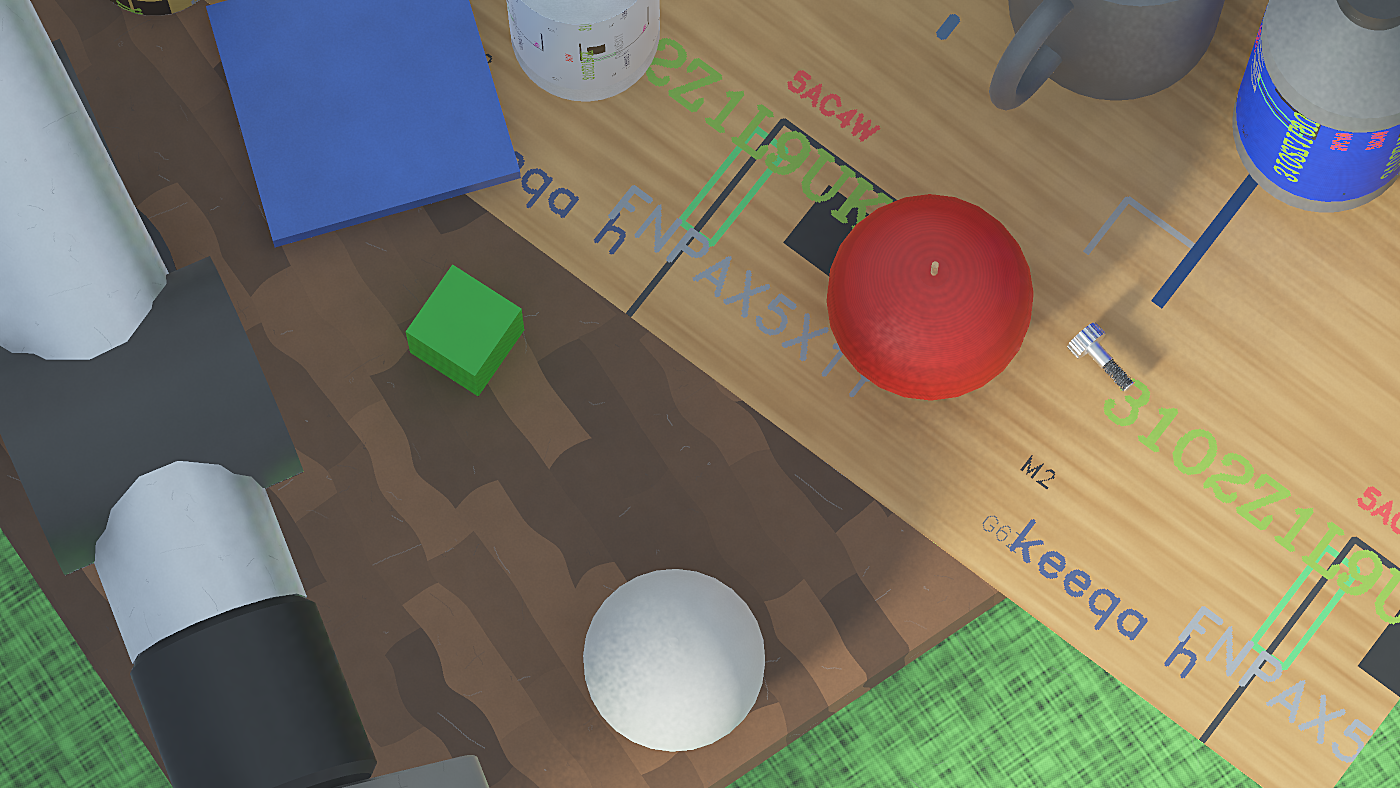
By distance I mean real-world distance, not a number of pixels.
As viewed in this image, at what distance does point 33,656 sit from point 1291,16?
0.956m

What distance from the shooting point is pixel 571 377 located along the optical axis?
1952mm

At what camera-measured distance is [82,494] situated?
59.81 inches

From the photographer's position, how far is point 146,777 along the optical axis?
257.0cm

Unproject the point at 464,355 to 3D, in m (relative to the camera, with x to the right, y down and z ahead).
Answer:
(-0.088, -0.014, 1.922)

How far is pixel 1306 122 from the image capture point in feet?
6.143

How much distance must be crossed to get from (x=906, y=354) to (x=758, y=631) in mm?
115

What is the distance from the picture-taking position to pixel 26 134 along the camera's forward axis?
152.0 centimetres

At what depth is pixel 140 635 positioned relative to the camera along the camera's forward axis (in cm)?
152.5

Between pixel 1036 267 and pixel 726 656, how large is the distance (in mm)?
210

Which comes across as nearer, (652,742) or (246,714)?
(246,714)

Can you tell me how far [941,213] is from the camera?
1.901 meters

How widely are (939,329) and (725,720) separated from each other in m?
0.163

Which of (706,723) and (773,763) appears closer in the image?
(706,723)

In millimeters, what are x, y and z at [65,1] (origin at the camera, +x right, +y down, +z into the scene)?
(-244, -151, 1988)

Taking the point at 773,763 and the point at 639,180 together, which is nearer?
the point at 639,180

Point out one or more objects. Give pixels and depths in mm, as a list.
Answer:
- tile (360, 107): 1968 mm
- block (465, 330): 1924 mm

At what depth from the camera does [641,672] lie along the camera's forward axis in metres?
1.860
